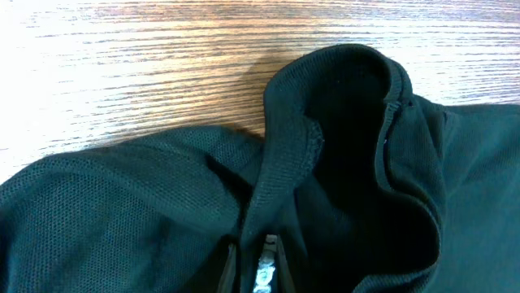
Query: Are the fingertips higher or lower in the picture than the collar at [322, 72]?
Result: Lower
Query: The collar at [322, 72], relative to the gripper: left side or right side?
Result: Right
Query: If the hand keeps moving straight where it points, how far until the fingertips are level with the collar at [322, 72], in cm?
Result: 3 cm
